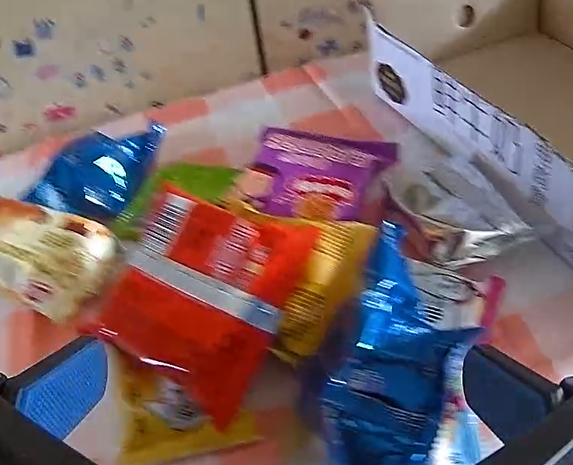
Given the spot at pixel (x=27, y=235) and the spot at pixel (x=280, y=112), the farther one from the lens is the spot at pixel (x=280, y=112).
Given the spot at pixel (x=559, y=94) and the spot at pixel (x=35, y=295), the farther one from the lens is the spot at pixel (x=559, y=94).
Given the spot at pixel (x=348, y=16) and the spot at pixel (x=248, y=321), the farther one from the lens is the spot at pixel (x=348, y=16).
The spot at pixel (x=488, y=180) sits 0.326 meters from the camera.
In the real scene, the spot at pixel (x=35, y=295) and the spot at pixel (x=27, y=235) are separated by 0.040 meters, point to point.
